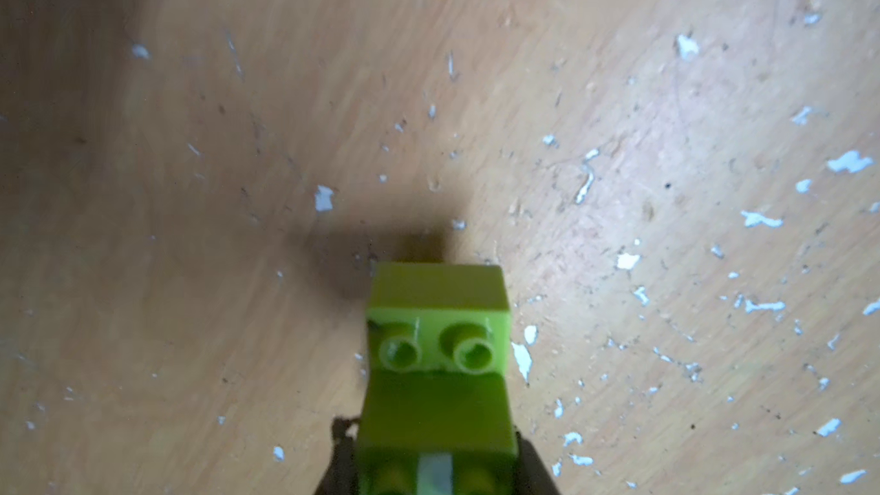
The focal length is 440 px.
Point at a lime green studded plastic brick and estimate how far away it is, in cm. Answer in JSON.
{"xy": [435, 439], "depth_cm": 8.3}
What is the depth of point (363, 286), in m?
0.132
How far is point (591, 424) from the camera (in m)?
0.154
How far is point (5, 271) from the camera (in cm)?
13.1
